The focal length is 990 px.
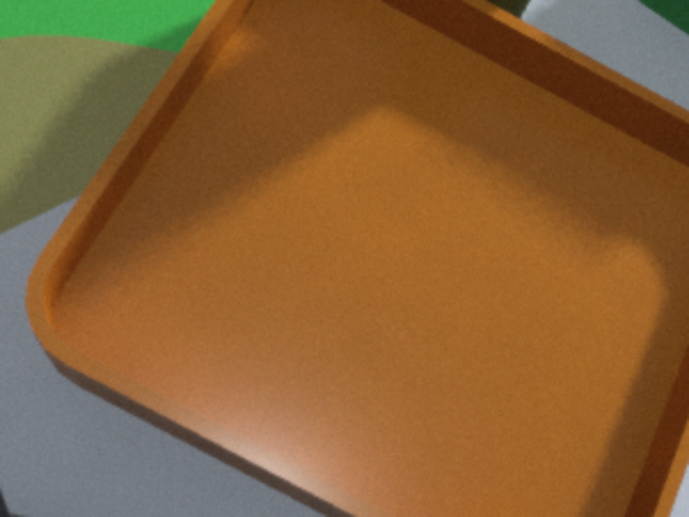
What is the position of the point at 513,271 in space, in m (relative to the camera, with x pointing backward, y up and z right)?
(-0.171, -0.002, 0.030)

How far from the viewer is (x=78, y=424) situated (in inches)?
6.12

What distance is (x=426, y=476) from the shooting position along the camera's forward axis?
15.7 centimetres

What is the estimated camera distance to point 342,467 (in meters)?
0.16

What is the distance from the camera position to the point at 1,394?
155 millimetres

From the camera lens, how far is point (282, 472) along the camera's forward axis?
0.14 m

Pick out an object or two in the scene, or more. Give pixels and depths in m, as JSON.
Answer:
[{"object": "tray", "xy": [415, 273], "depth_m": 0.168}]

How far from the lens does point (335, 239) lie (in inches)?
6.63

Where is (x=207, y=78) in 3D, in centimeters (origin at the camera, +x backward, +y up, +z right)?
(-17.5, 3.1, -2.4)

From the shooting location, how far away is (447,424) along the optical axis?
0.527ft

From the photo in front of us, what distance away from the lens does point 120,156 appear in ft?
0.51
